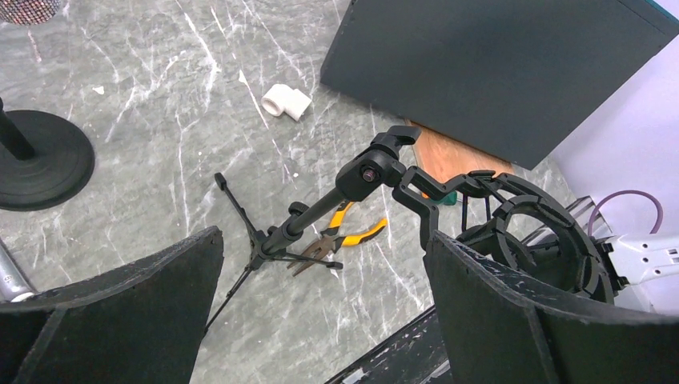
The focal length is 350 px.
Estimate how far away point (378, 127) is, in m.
0.579
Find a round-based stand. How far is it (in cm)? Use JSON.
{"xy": [46, 179], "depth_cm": 34.9}
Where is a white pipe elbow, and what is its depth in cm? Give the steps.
Location: (283, 99)
Opposite edges: (269, 91), (302, 114)
Span in the image = √((302 − 269)² + (114 − 91)²) = 40 px
Real span ≈ 5.6 cm
Depth = focal length × real span / span in the image = 350 × 5.6 / 40 = 49.0 cm
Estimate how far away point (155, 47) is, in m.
0.460
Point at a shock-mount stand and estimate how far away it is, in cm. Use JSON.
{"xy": [375, 168], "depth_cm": 17.3}
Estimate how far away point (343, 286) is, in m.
0.464
